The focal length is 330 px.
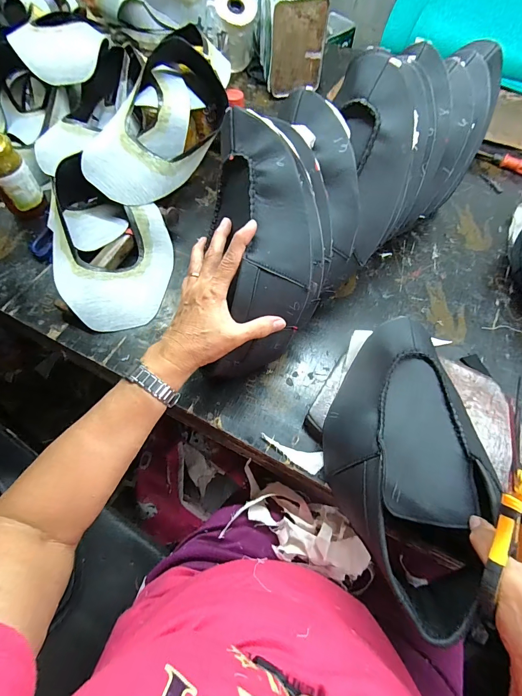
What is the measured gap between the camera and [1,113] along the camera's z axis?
0.596 m

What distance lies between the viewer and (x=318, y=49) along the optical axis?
0.666m

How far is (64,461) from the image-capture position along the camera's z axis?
11.98 inches

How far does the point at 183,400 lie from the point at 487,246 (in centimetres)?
54.3

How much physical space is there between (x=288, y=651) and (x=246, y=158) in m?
0.452

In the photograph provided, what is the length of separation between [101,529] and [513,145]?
3.350 feet

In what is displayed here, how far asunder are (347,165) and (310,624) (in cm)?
44.4

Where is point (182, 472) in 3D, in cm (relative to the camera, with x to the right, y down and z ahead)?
(-19.9, 31.6, 84.8)

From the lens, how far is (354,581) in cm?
42.0

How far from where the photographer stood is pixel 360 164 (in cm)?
35.9

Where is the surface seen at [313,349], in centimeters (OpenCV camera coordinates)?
(7.2, 0.3, 45.5)

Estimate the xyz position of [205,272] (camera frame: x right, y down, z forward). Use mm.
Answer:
(-61, -83, 365)

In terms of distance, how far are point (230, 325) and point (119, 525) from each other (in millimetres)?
426

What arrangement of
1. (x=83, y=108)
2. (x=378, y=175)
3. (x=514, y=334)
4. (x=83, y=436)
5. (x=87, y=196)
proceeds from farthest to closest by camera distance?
(x=83, y=108) > (x=87, y=196) > (x=514, y=334) > (x=378, y=175) > (x=83, y=436)

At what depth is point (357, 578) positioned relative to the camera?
421mm

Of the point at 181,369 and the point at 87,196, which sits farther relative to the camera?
the point at 87,196

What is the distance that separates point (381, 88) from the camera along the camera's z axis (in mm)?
341

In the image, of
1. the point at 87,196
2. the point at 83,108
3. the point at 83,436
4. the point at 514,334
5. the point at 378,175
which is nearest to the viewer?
the point at 83,436

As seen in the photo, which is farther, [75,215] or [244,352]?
[75,215]

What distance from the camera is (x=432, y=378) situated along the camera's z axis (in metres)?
0.369

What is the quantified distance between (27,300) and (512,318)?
2.310 ft

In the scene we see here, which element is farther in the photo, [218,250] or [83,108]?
[83,108]

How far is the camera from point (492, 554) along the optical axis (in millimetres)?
256
